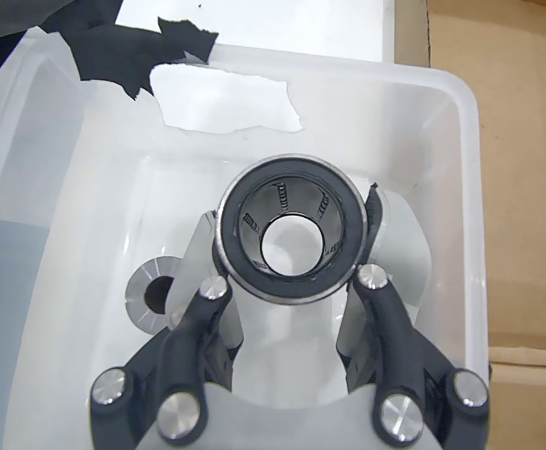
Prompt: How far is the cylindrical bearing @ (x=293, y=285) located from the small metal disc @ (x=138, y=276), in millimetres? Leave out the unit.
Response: 93

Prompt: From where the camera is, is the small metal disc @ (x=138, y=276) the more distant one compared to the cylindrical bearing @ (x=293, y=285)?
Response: yes

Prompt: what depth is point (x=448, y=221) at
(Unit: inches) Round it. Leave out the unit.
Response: 5

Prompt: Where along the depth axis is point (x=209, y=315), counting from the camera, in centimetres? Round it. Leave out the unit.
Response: 8

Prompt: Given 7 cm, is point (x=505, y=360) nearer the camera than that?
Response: no

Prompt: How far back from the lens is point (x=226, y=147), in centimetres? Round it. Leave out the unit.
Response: 20

